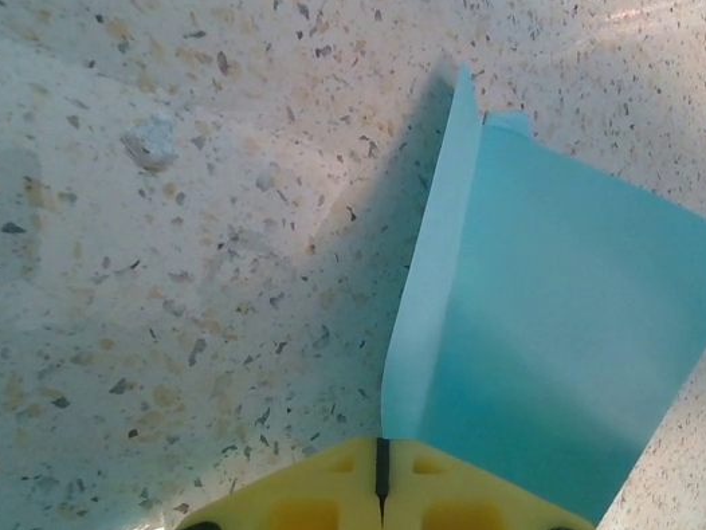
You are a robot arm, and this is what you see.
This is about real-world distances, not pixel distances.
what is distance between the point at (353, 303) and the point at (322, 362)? 1.5 cm
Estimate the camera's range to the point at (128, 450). 9.0 cm
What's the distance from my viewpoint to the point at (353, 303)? 11.7 cm
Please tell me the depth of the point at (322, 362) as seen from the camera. 11.3 cm
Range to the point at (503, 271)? 13.5 cm
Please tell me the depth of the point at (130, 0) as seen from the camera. 8.5 cm
